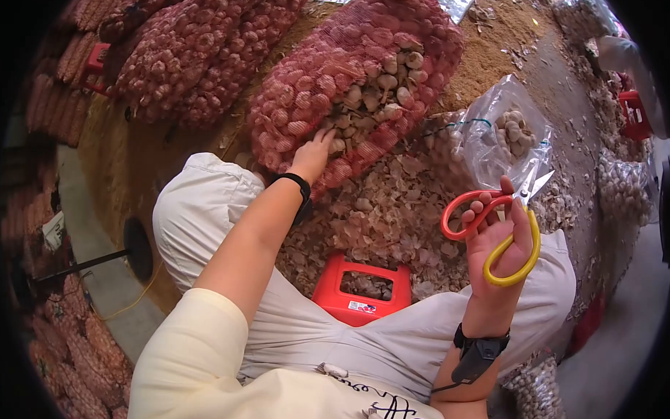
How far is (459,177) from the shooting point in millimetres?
534

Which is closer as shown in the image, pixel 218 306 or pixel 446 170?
pixel 218 306

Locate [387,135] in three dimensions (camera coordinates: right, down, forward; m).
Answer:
(0.135, -0.191, 0.546)

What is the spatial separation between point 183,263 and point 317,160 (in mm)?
340

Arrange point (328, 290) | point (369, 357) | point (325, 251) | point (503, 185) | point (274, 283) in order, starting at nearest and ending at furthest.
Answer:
point (503, 185) < point (369, 357) < point (274, 283) < point (328, 290) < point (325, 251)

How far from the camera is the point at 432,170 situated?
657mm

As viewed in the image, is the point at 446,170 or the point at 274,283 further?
the point at 446,170

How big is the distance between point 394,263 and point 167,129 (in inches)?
41.06

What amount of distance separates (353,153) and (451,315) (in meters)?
0.465

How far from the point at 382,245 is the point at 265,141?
0.475 meters

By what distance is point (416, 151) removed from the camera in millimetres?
658

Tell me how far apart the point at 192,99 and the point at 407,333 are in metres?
0.923

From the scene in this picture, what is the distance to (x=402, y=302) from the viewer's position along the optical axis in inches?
20.20

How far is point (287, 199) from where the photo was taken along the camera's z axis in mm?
376

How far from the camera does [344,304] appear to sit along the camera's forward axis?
465 millimetres

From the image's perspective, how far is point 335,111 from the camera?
571 mm

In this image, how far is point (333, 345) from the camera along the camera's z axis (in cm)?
32.2

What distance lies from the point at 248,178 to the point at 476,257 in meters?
0.521

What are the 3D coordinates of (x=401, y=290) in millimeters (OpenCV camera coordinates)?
(182, 221, 566)

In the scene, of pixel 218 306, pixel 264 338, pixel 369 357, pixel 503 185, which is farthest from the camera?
pixel 264 338

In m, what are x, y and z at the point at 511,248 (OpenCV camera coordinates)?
(0.191, 0.042, 0.183)

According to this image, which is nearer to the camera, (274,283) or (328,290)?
(274,283)

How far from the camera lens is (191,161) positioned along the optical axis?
462 millimetres
